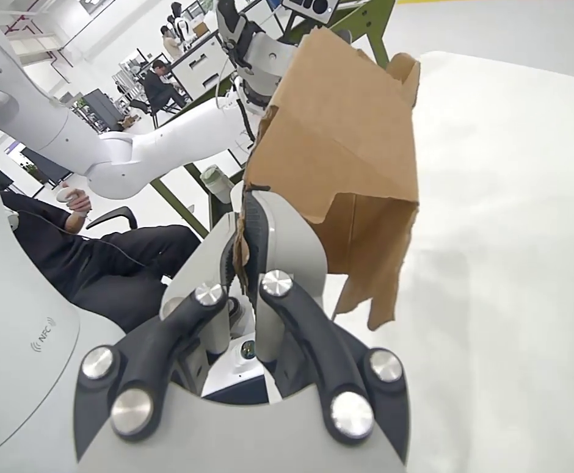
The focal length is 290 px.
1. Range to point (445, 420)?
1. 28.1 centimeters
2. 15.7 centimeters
1.
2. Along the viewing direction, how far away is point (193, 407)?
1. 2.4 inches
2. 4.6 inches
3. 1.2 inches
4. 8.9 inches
1.
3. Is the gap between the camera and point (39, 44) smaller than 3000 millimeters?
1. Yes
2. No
2.
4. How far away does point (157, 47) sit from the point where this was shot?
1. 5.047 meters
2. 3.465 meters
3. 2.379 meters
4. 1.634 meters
1.
